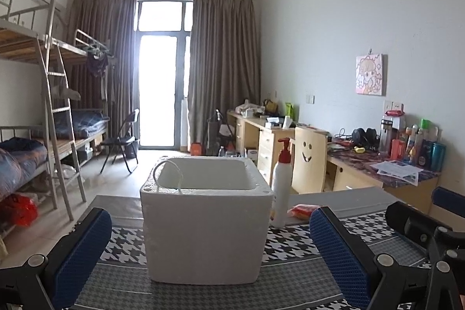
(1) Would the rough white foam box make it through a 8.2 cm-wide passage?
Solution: Nope
